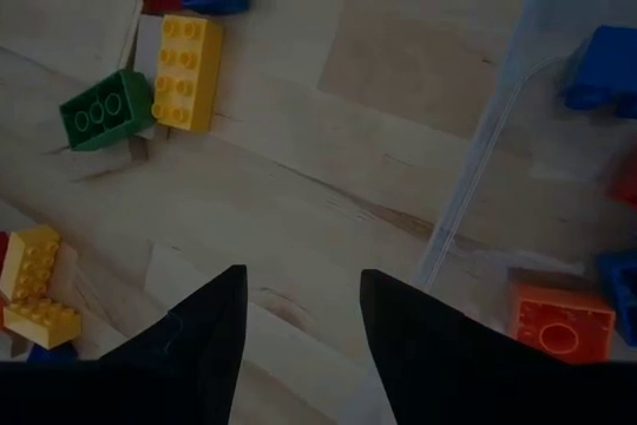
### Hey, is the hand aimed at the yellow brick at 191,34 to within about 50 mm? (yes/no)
No.

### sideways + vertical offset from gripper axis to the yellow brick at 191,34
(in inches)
left 2.3, up 3.0

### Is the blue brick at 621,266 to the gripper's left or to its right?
right

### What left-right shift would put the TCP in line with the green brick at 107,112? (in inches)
left 4.5

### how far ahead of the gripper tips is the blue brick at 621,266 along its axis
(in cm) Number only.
3.5

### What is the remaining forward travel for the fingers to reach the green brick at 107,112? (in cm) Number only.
15.3

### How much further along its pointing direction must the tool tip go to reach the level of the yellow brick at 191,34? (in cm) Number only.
14.7

